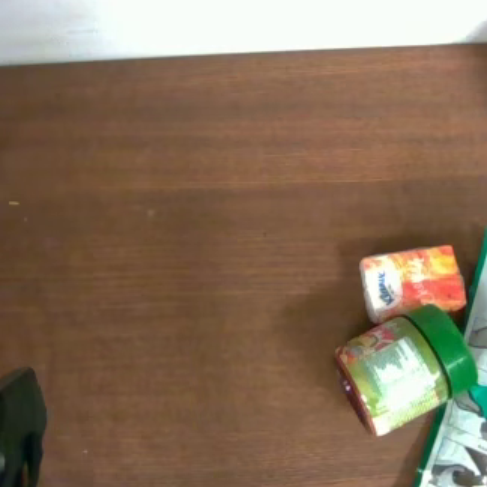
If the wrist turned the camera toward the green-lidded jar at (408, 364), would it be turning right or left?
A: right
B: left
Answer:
A
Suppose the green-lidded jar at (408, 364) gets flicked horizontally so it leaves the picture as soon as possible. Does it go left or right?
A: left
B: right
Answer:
B
